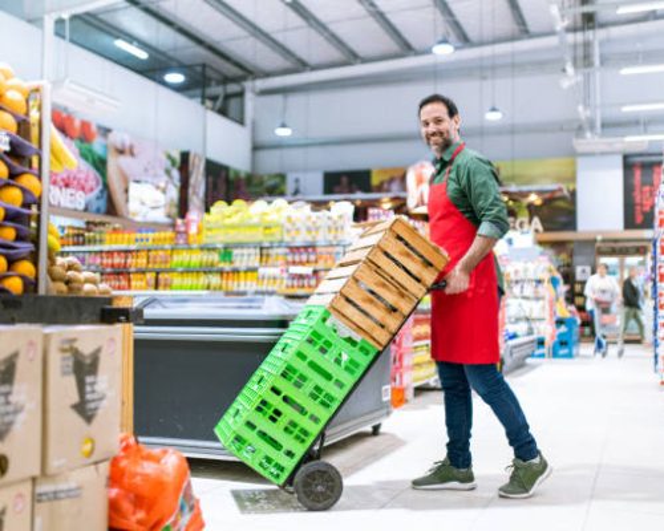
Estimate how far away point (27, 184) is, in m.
2.658
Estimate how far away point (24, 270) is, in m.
2.611
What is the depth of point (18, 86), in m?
2.732
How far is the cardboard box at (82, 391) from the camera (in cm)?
188.7
